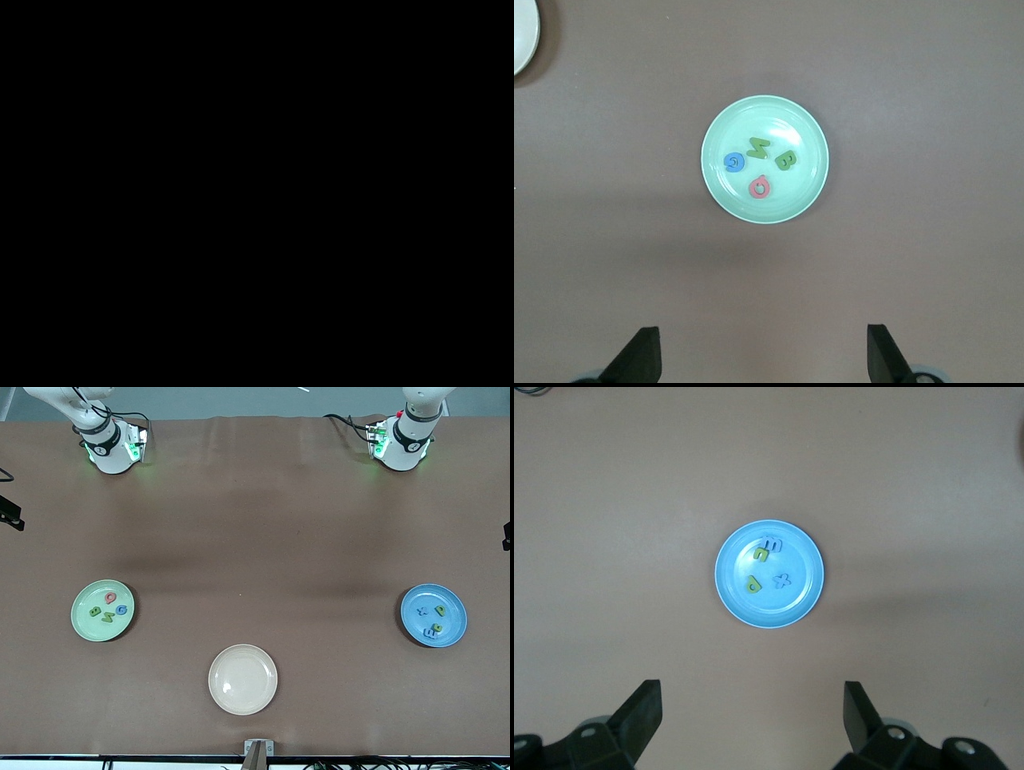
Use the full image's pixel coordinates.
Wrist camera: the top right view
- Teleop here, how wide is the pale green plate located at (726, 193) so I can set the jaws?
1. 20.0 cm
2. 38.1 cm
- 1
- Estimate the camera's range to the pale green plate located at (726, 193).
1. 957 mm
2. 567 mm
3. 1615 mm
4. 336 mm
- 2
